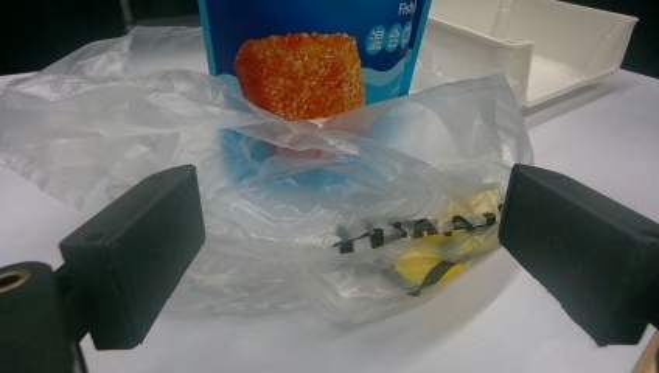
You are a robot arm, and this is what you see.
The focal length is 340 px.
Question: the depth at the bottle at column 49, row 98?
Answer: I don't see the bottle anywhere in the frame.

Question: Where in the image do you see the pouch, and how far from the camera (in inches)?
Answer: column 311, row 47, 7.5 inches

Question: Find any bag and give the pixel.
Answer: column 311, row 193

